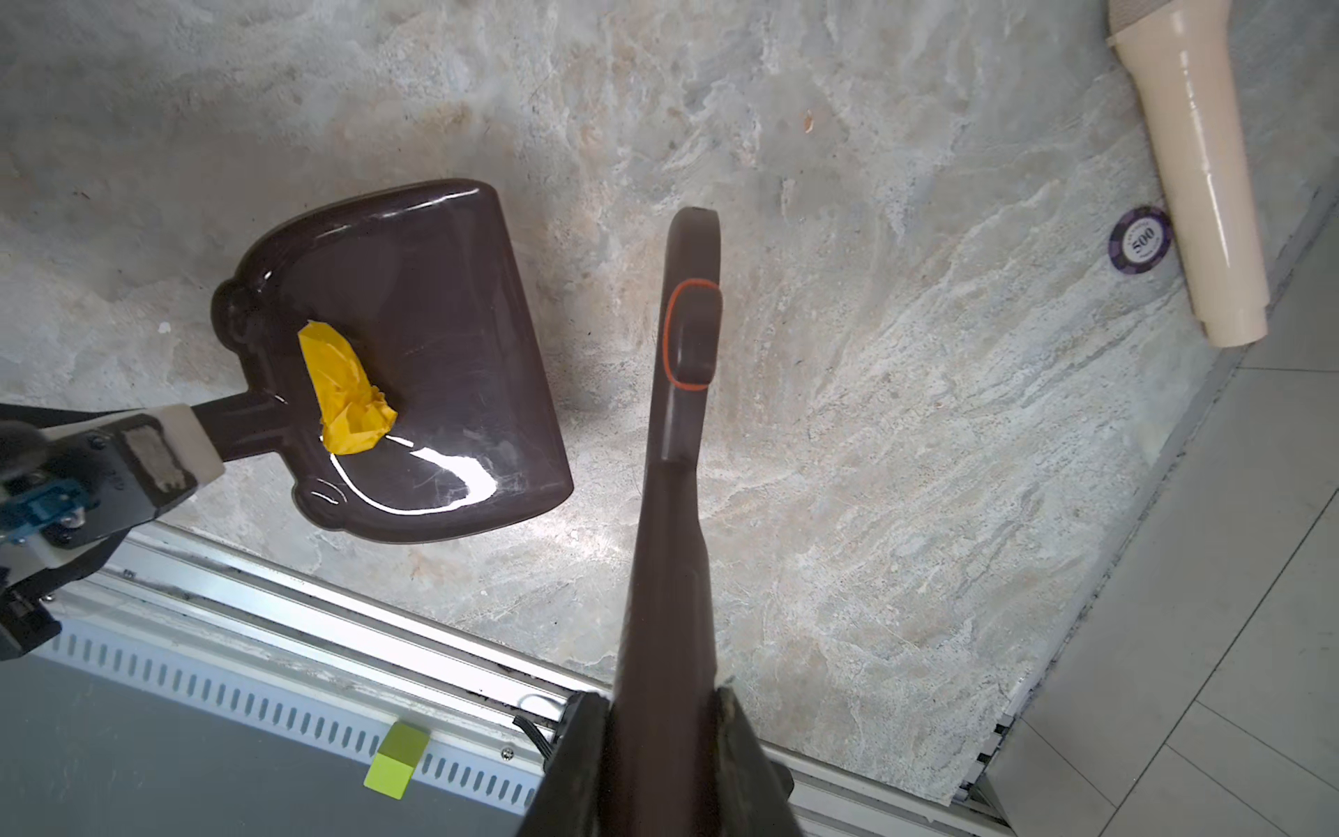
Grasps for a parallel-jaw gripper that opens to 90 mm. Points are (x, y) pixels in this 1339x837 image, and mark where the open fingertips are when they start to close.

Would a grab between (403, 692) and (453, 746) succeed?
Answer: No

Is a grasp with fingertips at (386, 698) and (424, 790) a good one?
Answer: Yes

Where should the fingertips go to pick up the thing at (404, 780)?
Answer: [[375, 734], [437, 759]]

